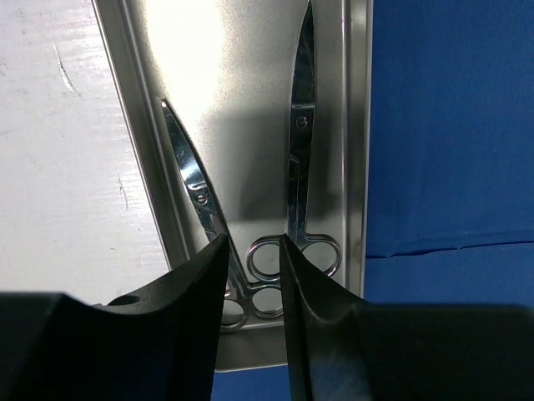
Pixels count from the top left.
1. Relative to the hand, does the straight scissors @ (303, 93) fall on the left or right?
Right
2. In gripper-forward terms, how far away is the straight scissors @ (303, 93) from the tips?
4.6 cm
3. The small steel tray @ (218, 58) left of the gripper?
Yes
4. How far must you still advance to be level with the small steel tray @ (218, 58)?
5.1 cm
